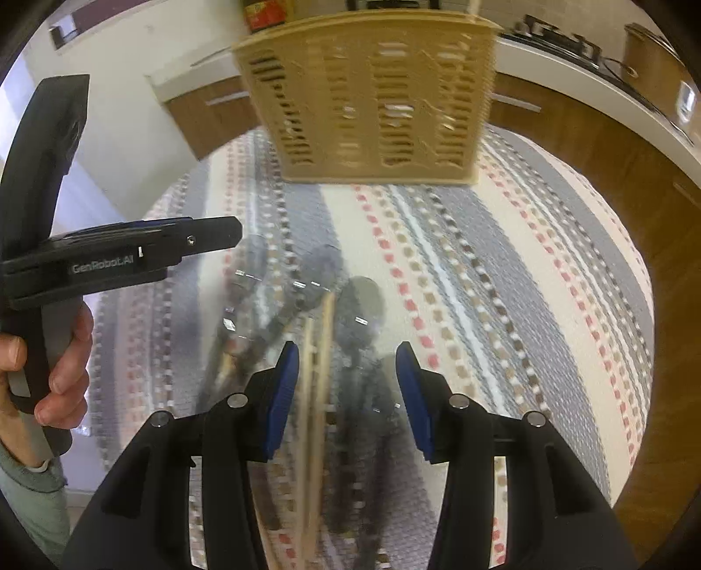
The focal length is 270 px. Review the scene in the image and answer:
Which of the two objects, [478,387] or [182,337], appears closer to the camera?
[478,387]

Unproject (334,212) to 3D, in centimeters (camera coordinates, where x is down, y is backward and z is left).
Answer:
(-6.0, -21.6, 1.2)

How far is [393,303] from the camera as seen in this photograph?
0.172 metres

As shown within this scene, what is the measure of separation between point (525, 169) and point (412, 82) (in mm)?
157

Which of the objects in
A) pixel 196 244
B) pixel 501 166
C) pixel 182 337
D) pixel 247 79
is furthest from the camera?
pixel 501 166

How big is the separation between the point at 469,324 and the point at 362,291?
7.4cm

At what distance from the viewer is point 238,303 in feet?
0.627

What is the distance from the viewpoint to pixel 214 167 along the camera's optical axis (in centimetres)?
28.8

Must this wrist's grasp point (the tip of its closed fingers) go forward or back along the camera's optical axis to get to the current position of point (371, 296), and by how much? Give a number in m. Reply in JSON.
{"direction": "forward", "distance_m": 0.048}

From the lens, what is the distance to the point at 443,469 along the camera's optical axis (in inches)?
4.74

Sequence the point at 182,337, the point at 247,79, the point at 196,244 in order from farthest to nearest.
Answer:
1. the point at 182,337
2. the point at 247,79
3. the point at 196,244

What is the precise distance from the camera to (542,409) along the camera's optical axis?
122 mm

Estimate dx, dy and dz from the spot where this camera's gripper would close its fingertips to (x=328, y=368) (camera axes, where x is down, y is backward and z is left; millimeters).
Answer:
(14, -29, 13)

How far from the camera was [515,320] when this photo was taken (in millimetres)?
152

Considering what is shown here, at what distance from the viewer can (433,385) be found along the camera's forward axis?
8.9cm

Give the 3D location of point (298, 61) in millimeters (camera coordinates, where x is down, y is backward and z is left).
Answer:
(-147, -130, 33)

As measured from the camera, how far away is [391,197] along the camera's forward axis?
21.5 centimetres

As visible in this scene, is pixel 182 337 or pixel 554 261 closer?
pixel 554 261

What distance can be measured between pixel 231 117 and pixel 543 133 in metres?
0.595

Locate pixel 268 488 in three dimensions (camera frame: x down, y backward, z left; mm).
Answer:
(126, -127, 50)

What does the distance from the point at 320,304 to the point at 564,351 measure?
173 millimetres

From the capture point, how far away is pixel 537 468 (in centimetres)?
4.6

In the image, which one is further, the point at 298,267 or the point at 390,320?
the point at 298,267

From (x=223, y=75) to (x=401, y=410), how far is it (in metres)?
0.572

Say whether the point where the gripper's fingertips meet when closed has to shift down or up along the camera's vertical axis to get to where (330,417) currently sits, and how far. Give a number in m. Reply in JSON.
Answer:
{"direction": "down", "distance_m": 0.041}

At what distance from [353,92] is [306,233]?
0.376ft

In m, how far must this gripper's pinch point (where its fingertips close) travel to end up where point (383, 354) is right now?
0.035
